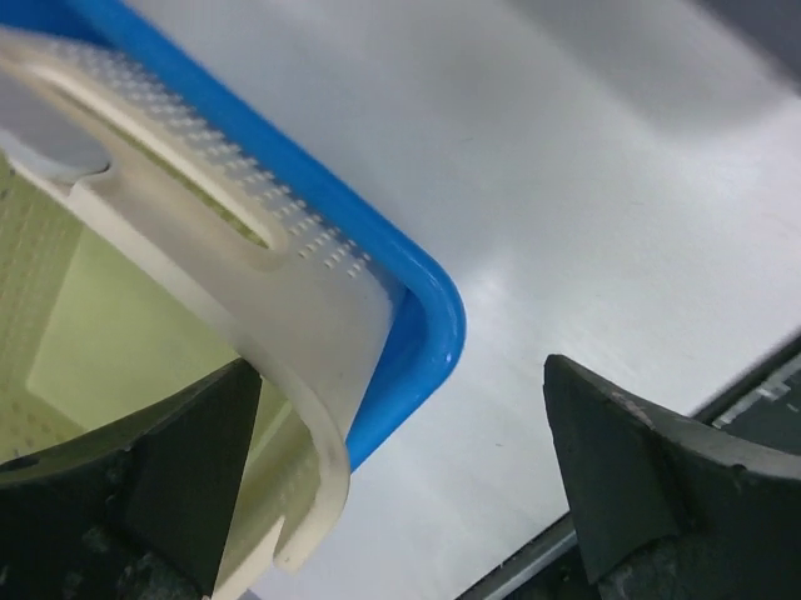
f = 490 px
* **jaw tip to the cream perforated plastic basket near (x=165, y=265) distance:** 71mm
